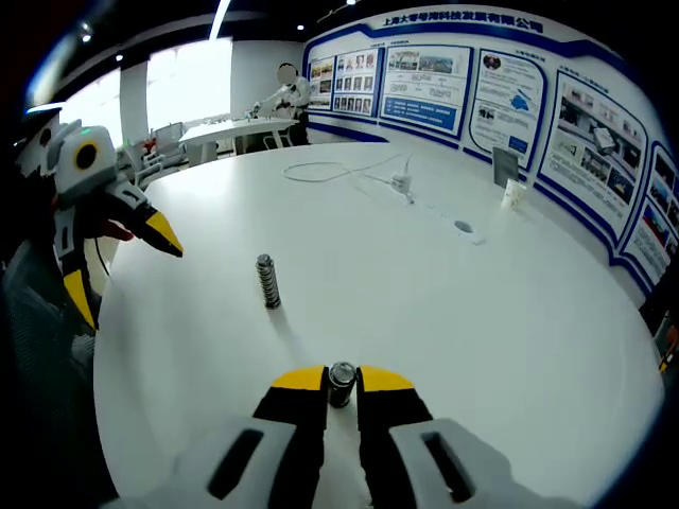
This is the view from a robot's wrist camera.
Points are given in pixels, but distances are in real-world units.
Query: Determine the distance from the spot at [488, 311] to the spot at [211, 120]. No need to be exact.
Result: 184 inches
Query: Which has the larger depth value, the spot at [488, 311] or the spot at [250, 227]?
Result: The spot at [250, 227]
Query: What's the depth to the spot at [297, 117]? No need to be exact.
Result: 80 inches
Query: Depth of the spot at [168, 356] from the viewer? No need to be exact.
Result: 6 inches
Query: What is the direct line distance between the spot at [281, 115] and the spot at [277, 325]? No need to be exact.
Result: 102 inches
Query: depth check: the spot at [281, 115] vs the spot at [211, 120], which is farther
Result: The spot at [211, 120]
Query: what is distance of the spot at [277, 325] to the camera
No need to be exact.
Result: 8 inches
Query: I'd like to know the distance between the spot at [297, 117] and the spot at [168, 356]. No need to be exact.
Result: 100 inches
